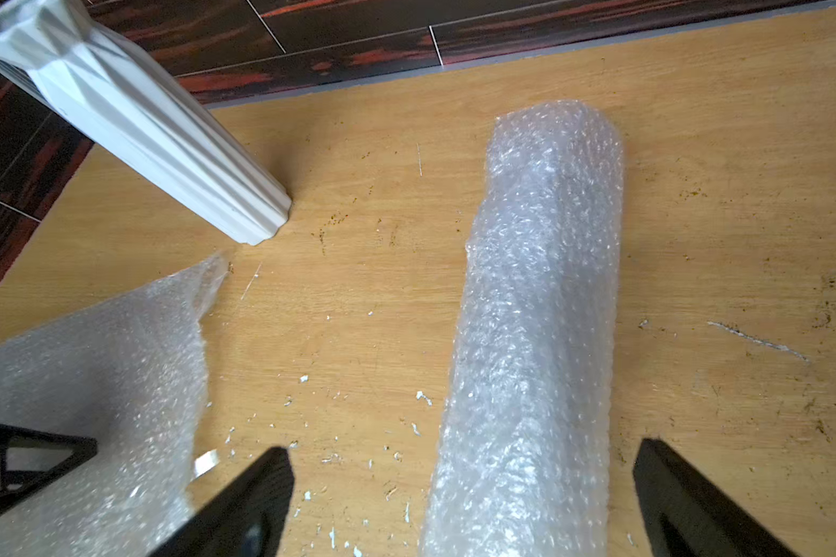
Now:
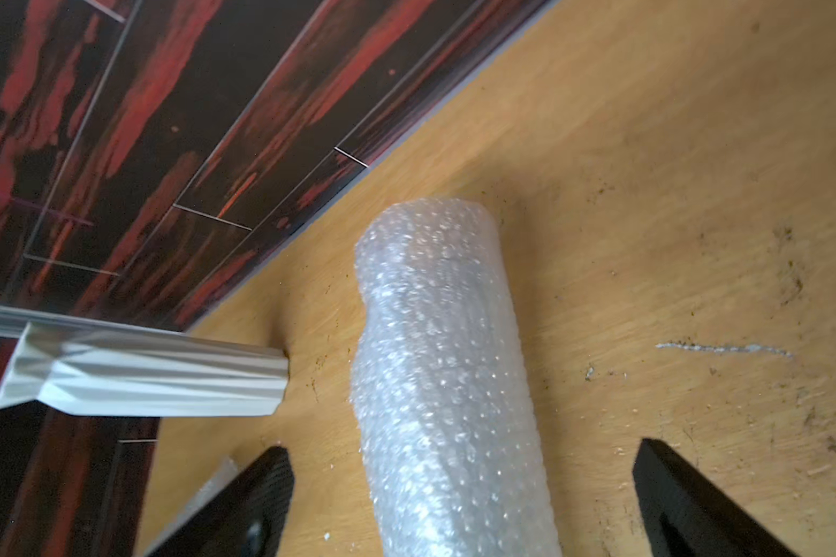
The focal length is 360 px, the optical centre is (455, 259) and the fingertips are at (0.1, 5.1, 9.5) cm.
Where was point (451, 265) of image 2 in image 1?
[603, 177]
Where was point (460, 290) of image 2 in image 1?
[606, 201]
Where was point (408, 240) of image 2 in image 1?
[579, 135]
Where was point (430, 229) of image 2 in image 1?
[597, 138]
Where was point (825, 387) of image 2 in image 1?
[826, 388]
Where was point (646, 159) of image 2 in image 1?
[740, 187]
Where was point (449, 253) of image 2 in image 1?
[603, 167]
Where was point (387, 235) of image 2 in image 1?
[559, 121]
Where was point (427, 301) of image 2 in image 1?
[584, 196]
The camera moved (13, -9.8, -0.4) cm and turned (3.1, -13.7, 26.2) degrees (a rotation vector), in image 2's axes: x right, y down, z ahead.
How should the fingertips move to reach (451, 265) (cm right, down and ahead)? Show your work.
Match in image 1: (603, 177)
Lens distortion: small
Corrected for the turn = (603, 177) rotated by (-3.1, 13.7, -26.2) degrees = (654, 105)
Disparity in x = 654 - 451 = 203 px
Pixels from centre = 654 - 455 = 199 px
Depth = (focal length × move right - pixels from centre × move ahead) / disparity = (360 × 13 - 199 × (-0.4)) / 203 = (4680 - (-79.6)) / 203 = 4759.6 / 203 = 23.4 cm
Right of the camera = (x - centre x) × depth / focal length = (451 - 455) × 23.4 / 360 = -0.3 cm
Down from the camera = (y - centre y) × depth / focal length = (265 - 259) × 23.4 / 360 = 0.4 cm
Offset = (right, down, depth) - fingertips = (-0.3, 0.4, 23.4) - (0.1, 5.1, 9.5) = (-0.4, -4.7, 13.9) cm
Is that point where the fingertips would close? no
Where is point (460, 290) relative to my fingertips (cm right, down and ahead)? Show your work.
Match in image 1: (606, 201)
Lens distortion: small
Corrected for the turn = (606, 201) rotated by (-3.1, 13.7, -26.2) degrees = (670, 126)
Disparity in x = 670 - 460 = 210 px
Pixels from centre = 670 - 455 = 215 px
Depth = (focal length × move right - pixels from centre × move ahead) / disparity = (360 × 13 - 215 × (-0.4)) / 210 = (4680 - (-86)) / 210 = 4766 / 210 = 22.7 cm
Right of the camera ≈ 0.3 cm
Down from the camera ≈ 1.8 cm
Offset = (right, down, depth) - fingertips = (0.3, 1.8, 22.7) - (0.1, 5.1, 9.5) = (0.2, -3.3, 13.2) cm
Is that point where the fingertips would close? no
